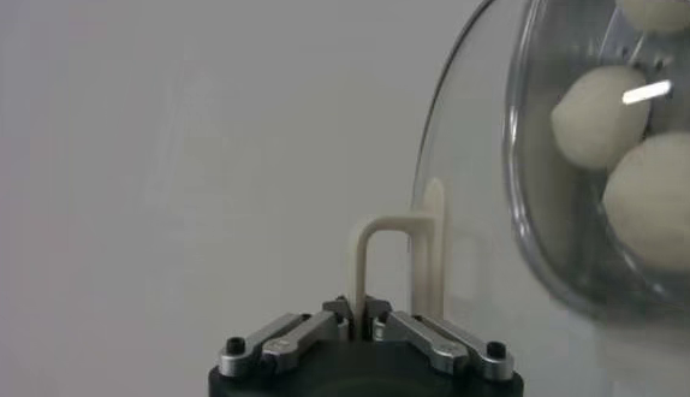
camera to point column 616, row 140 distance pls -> About 280 mm
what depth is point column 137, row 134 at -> About 537 mm
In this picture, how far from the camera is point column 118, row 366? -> About 535 mm
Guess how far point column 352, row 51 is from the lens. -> About 519 mm
